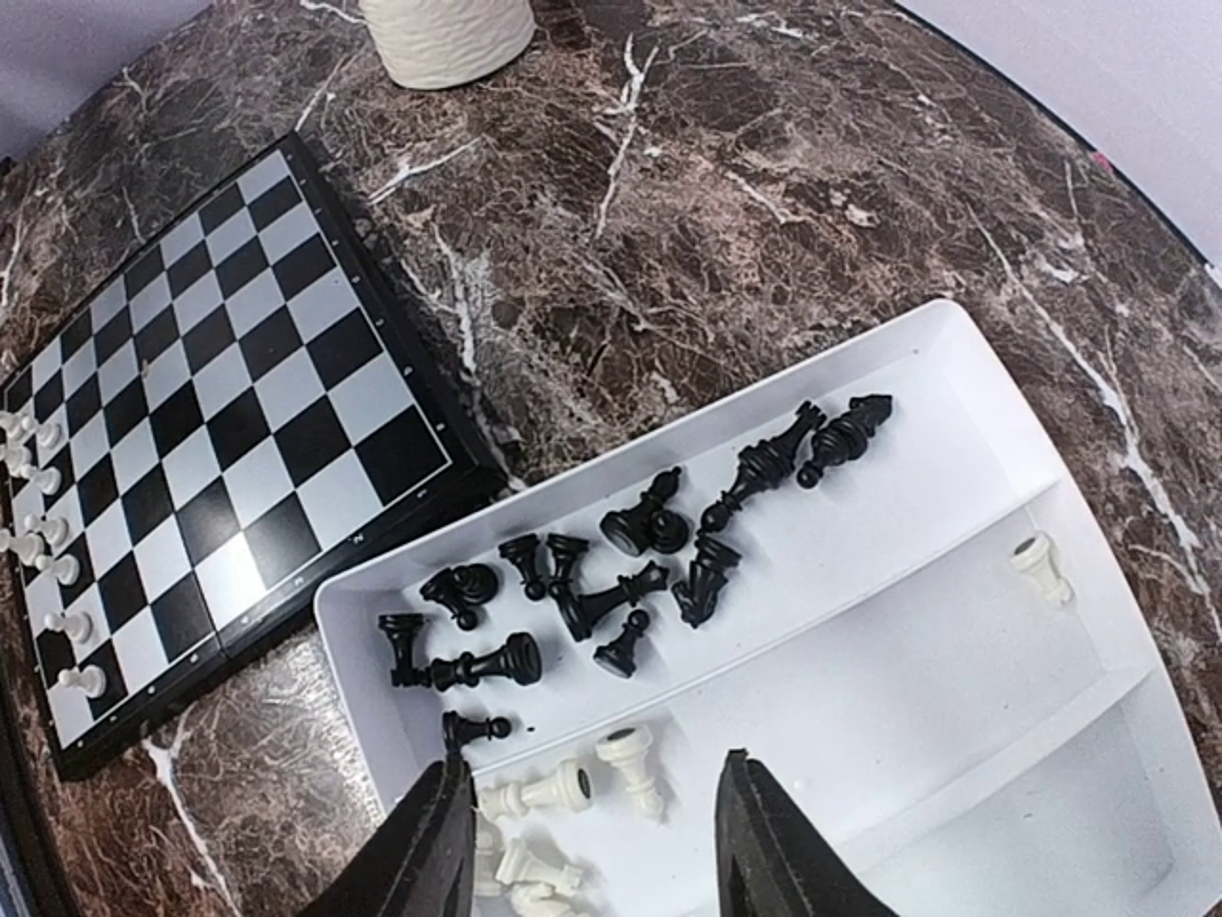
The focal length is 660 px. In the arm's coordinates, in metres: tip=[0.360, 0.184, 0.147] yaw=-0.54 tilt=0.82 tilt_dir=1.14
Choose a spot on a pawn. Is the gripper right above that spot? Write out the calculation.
Pawn: pixel (617, 658)
Where the gripper would land: (639, 742)
Offset right in the picture ≈ -0.007 m
Offset up in the picture ≈ 0.030 m
Picture right, in the arm's axes = (cos(yaw), sin(yaw)) = (cos(-0.54), sin(-0.54)) = (0.858, -0.514)
Picture up, in the arm's axes = (-sin(yaw), cos(yaw)) = (0.514, 0.858)
Move = offset right * picture right + offset up * picture up = -0.007 * (0.858, -0.514) + 0.030 * (0.514, 0.858) = (0.009, 0.029) m
Target = tip + move = (0.360, 0.184) + (0.009, 0.029) = (0.369, 0.213) m
Length of the move = sqrt(0.009^2 + 0.029^2) = 0.030 m
Lined up (within 0.02 m)? 0.030 >= 0.02, so no
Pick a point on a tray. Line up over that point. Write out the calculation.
Tray: pixel (982, 740)
Where the gripper would land: (639, 742)
Offset right in the picture ≈ 0.127 m
Offset up in the picture ≈ -0.011 m
Picture right, in the arm's axes = (cos(yaw), sin(yaw)) = (cos(-0.54), sin(-0.54)) = (0.858, -0.514)
Picture up, in the arm's axes = (-sin(yaw), cos(yaw)) = (0.514, 0.858)
Move = offset right * picture right + offset up * picture up = 0.127 * (0.858, -0.514) + (-0.011) * (0.514, 0.858) = (0.103, -0.075) m
Target = tip + move = (0.360, 0.184) + (0.103, -0.075) = (0.463, 0.109) m
Length of the move = sqrt(0.103^2 + (-0.075)^2) = 0.127 m
Already lined up (within 0.02 m)? 0.127 >= 0.02, so no
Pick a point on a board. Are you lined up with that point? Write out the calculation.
Board: pixel (256, 411)
Where the gripper would land: (639, 742)
Offset right in the picture ≈ -0.170 m
Offset up in the picture ≈ 0.134 m
Picture right, in the arm's axes = (cos(yaw), sin(yaw)) = (cos(-0.54), sin(-0.54)) = (0.858, -0.514)
Picture up, in the arm's axes = (-sin(yaw), cos(yaw)) = (0.514, 0.858)
Move = offset right * picture right + offset up * picture up = -0.170 * (0.858, -0.514) + 0.134 * (0.514, 0.858) = (-0.077, 0.202) m
Target = tip + move = (0.360, 0.184) + (-0.077, 0.202) = (0.283, 0.386) m
Length of the move = sqrt((-0.077)^2 + 0.202^2) = 0.216 m
Lined up (within 0.02 m)? 0.216 >= 0.02, so no
